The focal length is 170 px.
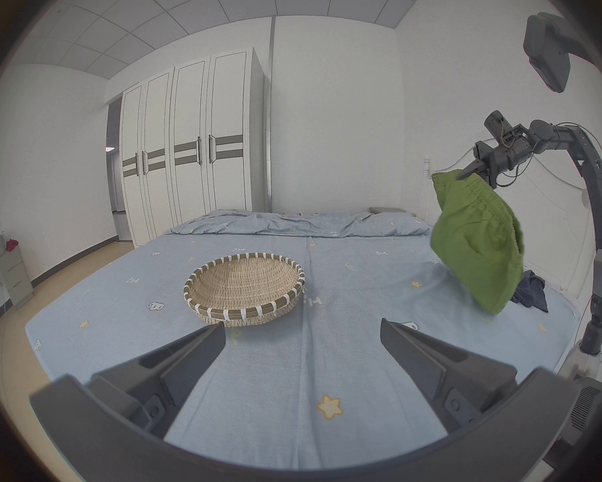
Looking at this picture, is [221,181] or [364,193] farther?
[364,193]

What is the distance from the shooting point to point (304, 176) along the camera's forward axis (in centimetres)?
181.5

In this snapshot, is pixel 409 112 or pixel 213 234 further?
pixel 409 112

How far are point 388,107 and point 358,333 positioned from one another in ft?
7.425

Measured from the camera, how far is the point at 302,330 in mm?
321

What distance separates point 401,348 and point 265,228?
2.942ft

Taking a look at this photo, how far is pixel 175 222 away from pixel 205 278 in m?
1.469

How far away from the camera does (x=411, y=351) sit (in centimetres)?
6.1

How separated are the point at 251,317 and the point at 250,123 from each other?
4.911ft

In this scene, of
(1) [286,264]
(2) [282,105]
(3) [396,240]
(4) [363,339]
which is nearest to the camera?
(4) [363,339]

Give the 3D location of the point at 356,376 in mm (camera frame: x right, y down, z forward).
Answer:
(88, 219, 224)

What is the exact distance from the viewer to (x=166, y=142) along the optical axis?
1.193 m

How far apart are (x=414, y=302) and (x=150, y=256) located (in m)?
1.017

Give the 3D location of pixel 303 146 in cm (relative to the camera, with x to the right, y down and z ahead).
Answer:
(3.0, -102.1, 170.5)

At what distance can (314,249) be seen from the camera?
2.360ft

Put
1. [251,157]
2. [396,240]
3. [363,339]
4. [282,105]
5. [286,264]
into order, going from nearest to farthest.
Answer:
1. [363,339]
2. [286,264]
3. [396,240]
4. [251,157]
5. [282,105]

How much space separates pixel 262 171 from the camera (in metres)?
1.728

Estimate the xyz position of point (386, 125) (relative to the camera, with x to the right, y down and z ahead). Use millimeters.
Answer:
(973, -1311, 1586)

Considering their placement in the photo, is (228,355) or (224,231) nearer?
(228,355)

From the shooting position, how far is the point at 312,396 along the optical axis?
19.4 centimetres

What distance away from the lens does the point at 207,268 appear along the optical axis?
1.382 ft

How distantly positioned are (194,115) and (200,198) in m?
0.752

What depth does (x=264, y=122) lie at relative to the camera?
1.586 m
